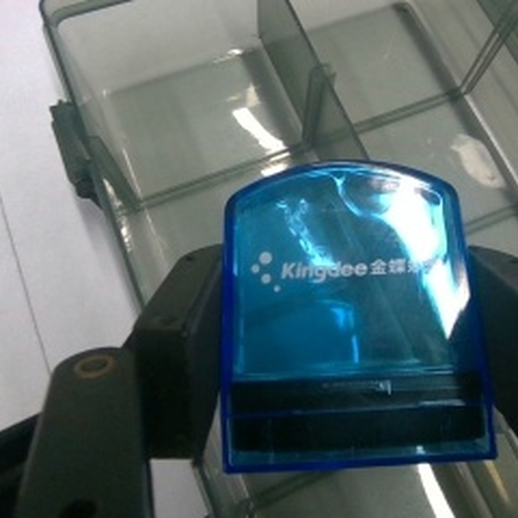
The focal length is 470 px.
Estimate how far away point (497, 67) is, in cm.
15.9
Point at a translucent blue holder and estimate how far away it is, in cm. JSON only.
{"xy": [357, 372], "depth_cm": 7.7}
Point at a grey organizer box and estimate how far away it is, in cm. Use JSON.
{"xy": [225, 91], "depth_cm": 16.9}
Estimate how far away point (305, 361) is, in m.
0.078
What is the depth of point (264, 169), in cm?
16.0
